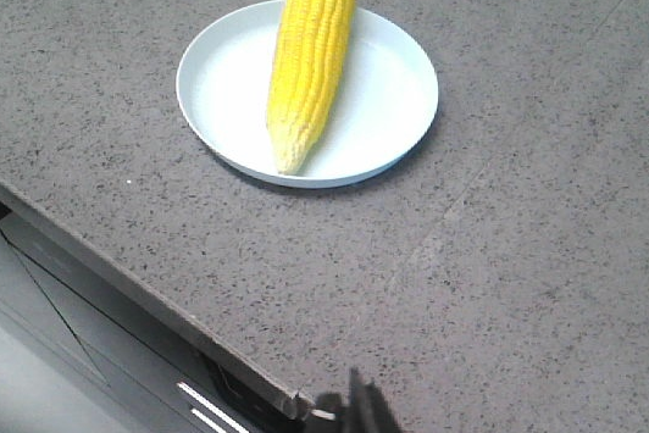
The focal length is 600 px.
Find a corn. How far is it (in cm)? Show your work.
Position in the image: (314, 31)
Opposite edges: (272, 75), (337, 87)
Apparent size = √((337 − 272)² + (87 − 75)²) = 66 px
True size ≈ 4.4 cm
Distance from the camera = focal length × true size ÷ apparent size = 600 × 4.4 ÷ 66 = 40.0 cm
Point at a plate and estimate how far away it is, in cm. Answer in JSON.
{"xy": [384, 109], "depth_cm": 44.2}
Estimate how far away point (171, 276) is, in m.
0.359
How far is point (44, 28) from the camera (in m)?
0.466
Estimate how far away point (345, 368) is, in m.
0.336
